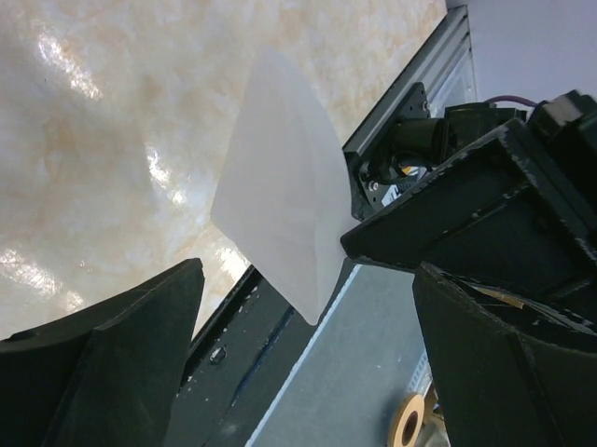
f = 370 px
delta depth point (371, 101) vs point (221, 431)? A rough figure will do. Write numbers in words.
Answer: four inches
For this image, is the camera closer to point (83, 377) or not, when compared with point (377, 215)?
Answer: yes
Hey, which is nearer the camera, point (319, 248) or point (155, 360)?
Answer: point (155, 360)
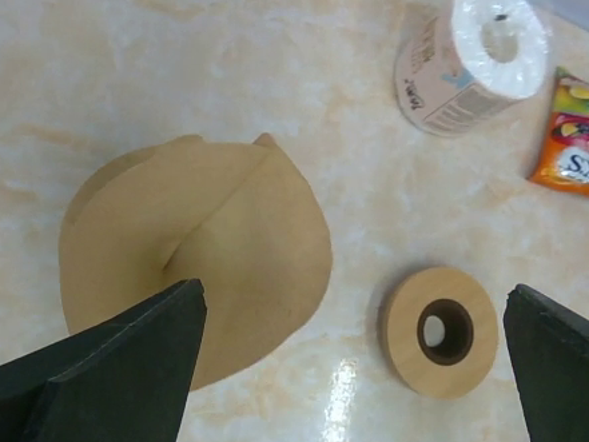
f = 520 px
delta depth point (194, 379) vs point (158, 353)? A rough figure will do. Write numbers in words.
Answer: four inches
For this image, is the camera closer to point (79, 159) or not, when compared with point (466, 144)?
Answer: yes
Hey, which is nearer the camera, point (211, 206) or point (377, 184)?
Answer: point (211, 206)
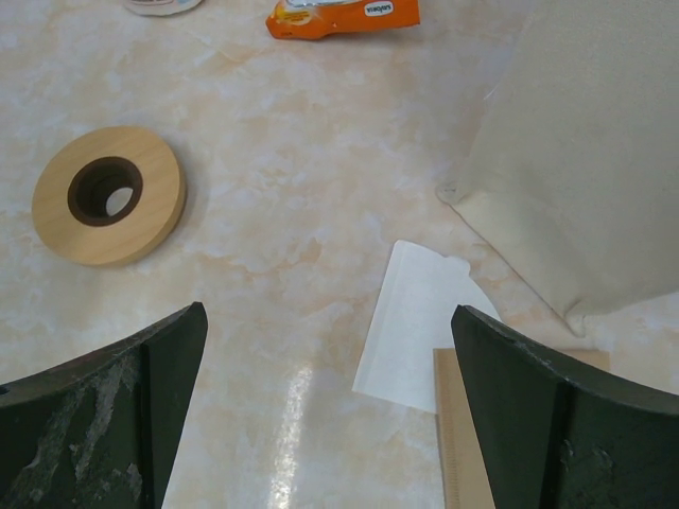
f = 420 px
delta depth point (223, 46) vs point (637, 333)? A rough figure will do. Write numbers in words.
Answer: four inches
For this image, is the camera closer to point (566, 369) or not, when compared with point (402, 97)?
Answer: yes
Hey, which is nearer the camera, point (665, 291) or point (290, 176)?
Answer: point (665, 291)
